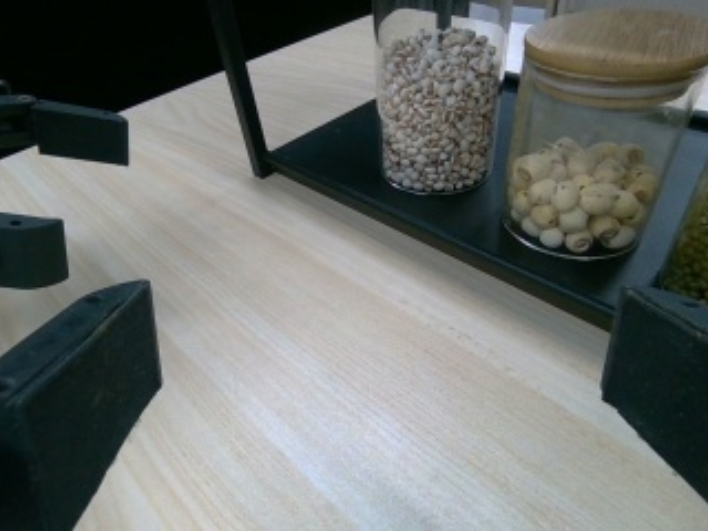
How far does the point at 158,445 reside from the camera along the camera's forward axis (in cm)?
18.2

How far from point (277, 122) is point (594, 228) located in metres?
0.268

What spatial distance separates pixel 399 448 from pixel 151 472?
9.2cm

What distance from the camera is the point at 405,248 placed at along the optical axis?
261 millimetres

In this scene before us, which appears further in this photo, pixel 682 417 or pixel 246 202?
pixel 246 202

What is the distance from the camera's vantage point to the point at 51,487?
0.060 m

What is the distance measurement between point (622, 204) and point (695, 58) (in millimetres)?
60

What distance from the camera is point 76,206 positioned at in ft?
1.076

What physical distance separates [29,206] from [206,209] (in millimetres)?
136

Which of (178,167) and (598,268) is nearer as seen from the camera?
(598,268)

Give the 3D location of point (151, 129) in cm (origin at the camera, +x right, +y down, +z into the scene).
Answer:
(-17.9, -12.1, 41.7)

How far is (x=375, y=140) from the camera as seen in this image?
34.4 centimetres

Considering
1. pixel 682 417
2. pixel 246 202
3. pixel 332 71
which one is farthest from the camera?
pixel 332 71

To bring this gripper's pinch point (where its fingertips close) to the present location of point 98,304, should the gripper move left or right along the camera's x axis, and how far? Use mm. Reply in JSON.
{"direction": "left", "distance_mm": 45}

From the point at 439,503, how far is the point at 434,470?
0.037 ft

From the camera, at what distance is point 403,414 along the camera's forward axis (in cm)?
18.5

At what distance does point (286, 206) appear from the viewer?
0.995 ft

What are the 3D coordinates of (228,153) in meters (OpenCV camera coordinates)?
(-0.097, -0.086, 0.368)

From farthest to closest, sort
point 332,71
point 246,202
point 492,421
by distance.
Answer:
1. point 332,71
2. point 246,202
3. point 492,421

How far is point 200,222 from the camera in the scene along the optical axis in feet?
0.981

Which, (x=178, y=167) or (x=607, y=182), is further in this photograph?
(x=178, y=167)

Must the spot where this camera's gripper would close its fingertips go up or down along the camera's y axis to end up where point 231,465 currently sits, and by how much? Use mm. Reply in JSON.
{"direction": "down", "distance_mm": 67}

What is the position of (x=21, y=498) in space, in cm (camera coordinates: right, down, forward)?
(-4.1, 2.9, 5.7)

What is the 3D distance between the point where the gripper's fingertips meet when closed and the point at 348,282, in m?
0.133

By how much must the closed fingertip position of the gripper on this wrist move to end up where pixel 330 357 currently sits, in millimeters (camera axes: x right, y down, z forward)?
(-14, 33, 96)

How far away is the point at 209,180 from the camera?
0.340 meters

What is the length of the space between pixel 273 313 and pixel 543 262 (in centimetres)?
12.9
